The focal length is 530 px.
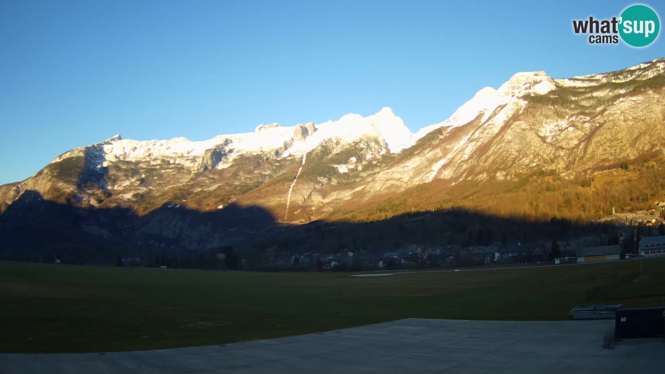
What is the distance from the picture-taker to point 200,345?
39.2 meters

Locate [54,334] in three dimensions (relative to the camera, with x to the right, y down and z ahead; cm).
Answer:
(-2126, 1128, 4069)

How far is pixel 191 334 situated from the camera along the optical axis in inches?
1768

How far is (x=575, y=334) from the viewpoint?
40031 mm

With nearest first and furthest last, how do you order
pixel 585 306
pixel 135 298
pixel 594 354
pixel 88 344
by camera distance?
pixel 594 354 < pixel 88 344 < pixel 585 306 < pixel 135 298

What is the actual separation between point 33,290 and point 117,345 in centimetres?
4020

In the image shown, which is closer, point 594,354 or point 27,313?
point 594,354

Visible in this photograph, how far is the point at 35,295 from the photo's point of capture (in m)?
64.1

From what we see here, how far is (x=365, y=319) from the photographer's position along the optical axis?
58.4m

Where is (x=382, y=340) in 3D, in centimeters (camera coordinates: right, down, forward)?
(397, 1225, 4259)

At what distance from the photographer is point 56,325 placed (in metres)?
44.3

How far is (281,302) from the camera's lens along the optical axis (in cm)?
7762

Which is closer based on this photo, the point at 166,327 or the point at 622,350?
the point at 622,350

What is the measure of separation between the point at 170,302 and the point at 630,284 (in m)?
61.2

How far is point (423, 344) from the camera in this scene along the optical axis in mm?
39656

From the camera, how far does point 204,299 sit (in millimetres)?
78438

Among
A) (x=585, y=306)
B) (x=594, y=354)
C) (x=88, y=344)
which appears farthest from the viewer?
(x=585, y=306)

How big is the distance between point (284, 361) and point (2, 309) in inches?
1251

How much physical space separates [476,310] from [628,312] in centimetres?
2875

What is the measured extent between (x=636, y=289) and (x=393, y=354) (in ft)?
141

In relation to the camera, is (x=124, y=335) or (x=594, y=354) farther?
(x=124, y=335)

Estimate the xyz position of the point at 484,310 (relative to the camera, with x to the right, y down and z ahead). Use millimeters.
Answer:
(17930, 14544, 62750)

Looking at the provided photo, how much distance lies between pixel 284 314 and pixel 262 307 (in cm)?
798
